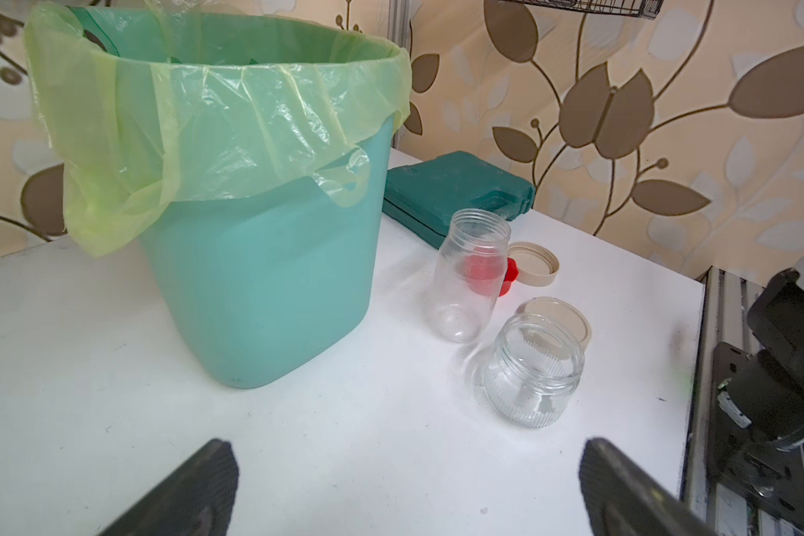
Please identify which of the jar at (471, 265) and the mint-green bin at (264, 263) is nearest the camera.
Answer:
the mint-green bin
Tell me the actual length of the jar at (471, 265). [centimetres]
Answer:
approximately 14.1 cm
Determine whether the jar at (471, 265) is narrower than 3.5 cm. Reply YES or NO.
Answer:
NO
